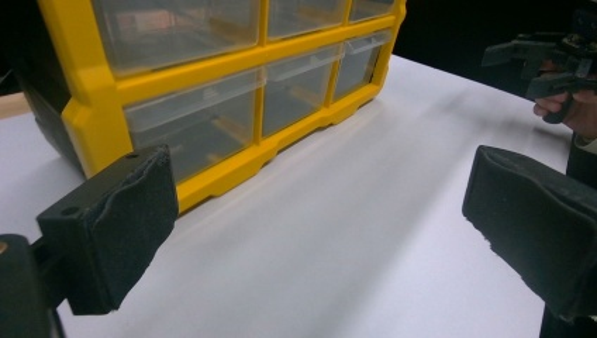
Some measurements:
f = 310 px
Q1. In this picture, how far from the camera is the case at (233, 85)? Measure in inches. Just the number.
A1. 8.9

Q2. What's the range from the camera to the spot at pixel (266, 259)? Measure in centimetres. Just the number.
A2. 23.1

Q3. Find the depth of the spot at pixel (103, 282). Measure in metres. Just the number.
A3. 0.063

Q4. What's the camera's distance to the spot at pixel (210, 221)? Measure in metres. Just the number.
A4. 0.252

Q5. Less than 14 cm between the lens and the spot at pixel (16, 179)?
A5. No

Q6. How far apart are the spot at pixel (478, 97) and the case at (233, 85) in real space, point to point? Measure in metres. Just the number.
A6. 0.490

